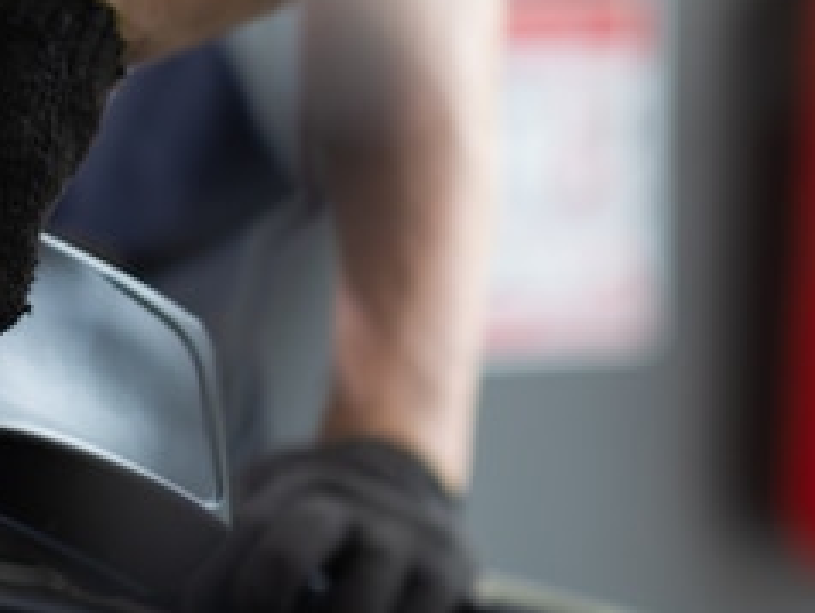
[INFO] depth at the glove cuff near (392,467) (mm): 1690
